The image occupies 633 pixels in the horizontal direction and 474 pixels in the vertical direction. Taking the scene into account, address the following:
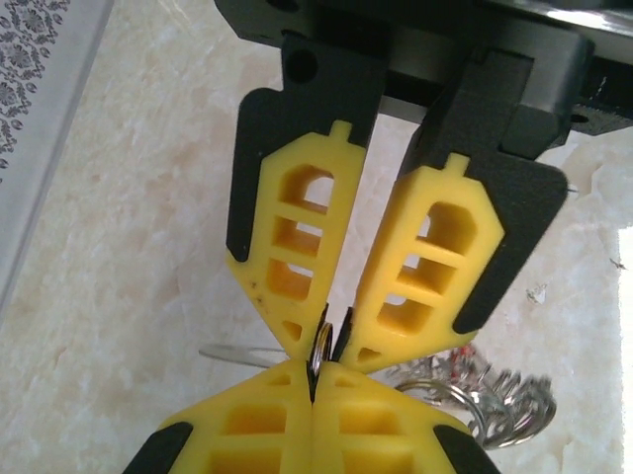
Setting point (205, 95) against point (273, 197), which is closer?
point (273, 197)

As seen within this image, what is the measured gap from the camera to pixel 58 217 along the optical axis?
0.515 metres

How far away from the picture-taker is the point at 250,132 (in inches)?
3.12

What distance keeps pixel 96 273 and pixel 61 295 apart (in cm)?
5.6

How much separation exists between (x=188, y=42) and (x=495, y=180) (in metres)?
0.561

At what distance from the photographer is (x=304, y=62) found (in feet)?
0.248

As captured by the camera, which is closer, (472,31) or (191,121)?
(472,31)

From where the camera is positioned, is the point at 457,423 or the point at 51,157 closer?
the point at 457,423

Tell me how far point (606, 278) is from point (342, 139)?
0.310 m

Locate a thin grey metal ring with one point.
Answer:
(318, 347)

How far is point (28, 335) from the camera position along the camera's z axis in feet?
1.557

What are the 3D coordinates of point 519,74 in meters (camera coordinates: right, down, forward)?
(0.036, -0.028, 0.066)

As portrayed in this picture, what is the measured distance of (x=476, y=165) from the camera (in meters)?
0.072

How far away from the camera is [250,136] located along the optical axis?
0.080m

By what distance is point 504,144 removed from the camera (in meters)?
0.070

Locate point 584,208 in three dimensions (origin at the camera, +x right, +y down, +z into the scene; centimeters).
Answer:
(22.1, -2.5, 31.0)

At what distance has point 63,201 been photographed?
52.1cm
